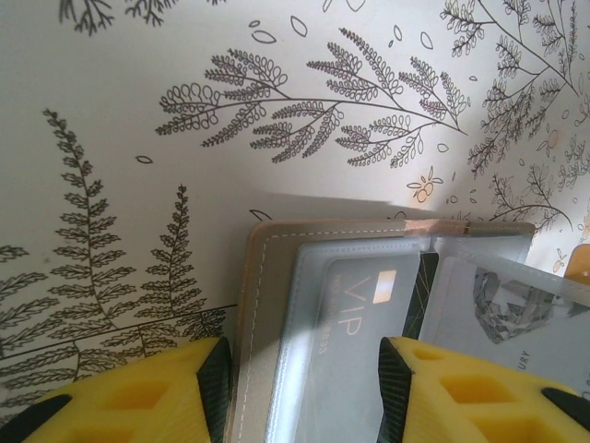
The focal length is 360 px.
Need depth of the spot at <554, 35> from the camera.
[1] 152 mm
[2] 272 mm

1

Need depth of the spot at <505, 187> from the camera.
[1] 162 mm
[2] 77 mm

1

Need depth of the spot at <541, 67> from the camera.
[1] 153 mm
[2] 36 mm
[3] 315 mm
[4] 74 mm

1

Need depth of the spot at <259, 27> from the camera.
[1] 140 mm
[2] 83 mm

2

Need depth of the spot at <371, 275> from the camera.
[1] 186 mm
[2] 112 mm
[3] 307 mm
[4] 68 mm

2

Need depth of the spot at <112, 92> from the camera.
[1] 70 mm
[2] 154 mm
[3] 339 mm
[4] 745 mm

1

